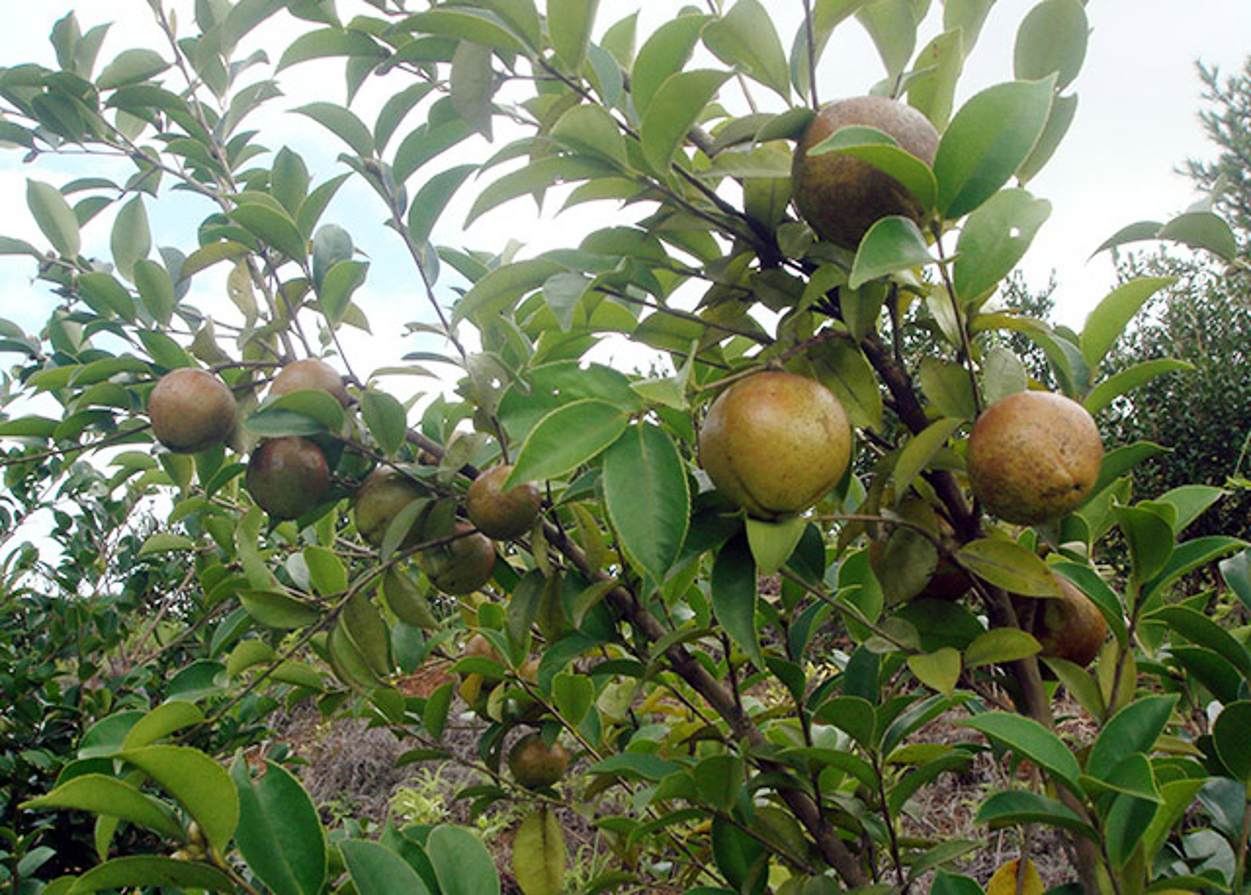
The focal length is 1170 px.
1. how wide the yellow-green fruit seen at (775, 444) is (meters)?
~0.05m
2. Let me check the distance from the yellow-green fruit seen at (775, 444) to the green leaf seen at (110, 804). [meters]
~0.23m
